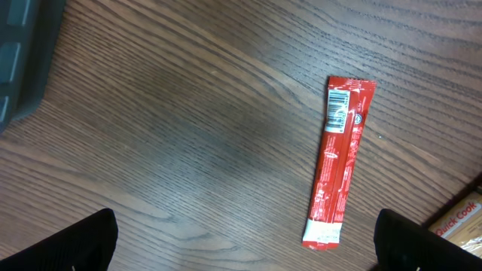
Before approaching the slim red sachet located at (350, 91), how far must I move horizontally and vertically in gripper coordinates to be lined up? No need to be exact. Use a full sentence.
Aligning the claw with the slim red sachet located at (350, 91) in gripper coordinates takes 0.08 metres right and 0.02 metres up.
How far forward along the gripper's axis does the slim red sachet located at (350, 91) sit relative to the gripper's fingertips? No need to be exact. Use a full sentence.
The remaining forward travel before the fingers are even with the slim red sachet located at (350, 91) is 0.11 metres.
